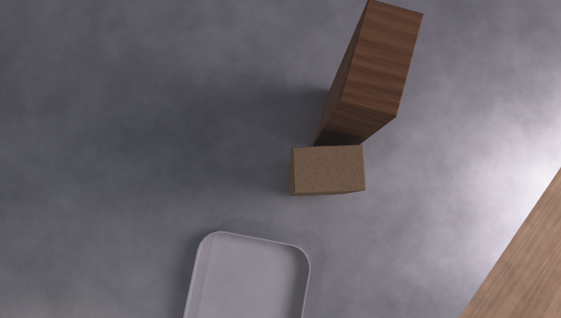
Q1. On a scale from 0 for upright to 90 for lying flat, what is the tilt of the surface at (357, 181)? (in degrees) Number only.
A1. 90

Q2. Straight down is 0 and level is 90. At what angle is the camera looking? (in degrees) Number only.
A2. 7

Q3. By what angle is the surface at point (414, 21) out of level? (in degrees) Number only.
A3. 0

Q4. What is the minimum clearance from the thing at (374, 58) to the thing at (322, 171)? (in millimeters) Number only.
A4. 7

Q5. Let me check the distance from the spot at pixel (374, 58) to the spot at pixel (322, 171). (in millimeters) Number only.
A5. 103

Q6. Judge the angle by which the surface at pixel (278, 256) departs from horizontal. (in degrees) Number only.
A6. 0

